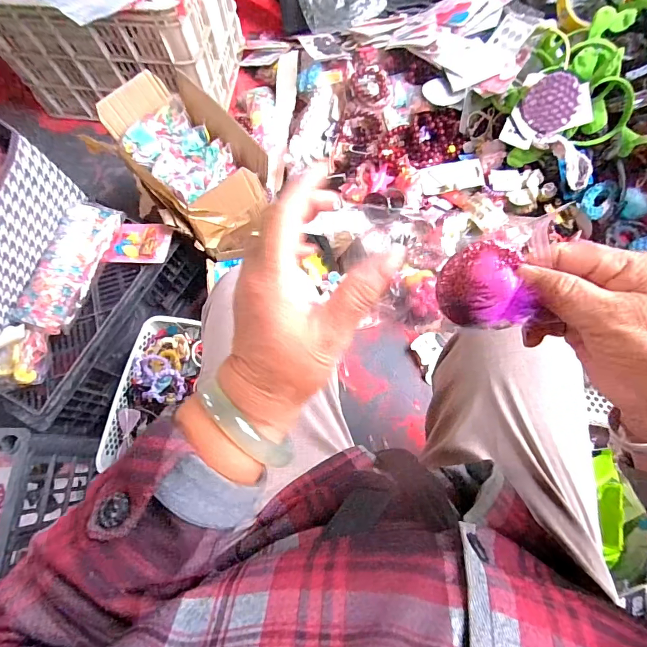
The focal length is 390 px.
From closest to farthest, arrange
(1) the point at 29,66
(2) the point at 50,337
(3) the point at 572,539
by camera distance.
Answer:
(3) the point at 572,539
(2) the point at 50,337
(1) the point at 29,66

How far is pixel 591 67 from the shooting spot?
2.483ft

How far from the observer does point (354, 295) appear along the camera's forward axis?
202 millimetres

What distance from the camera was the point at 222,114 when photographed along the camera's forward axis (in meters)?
0.72

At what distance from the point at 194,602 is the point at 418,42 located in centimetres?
109.4

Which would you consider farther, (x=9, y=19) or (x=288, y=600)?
(x=9, y=19)

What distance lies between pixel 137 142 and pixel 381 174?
0.51 metres

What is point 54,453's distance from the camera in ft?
1.99

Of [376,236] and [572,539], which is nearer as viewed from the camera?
[572,539]

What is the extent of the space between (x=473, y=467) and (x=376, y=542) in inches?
7.26

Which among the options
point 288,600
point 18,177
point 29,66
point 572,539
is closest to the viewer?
point 288,600

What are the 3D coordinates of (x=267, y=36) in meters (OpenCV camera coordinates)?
(-0.160, -0.820, 1.129)

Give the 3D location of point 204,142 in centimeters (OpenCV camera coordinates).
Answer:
(-22.9, -34.7, 75.6)

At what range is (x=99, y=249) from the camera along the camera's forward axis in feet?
2.23

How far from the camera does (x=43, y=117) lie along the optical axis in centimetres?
113.8

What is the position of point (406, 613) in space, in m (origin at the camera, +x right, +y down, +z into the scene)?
(0.039, 0.136, 0.185)

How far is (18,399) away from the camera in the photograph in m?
0.65

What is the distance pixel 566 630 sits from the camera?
0.621 ft

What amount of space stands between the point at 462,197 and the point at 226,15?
766 millimetres

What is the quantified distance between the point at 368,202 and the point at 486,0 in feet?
1.86

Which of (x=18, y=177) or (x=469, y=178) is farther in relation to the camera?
(x=469, y=178)

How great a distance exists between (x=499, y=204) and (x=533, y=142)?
13.4 centimetres

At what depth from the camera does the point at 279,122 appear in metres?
0.97
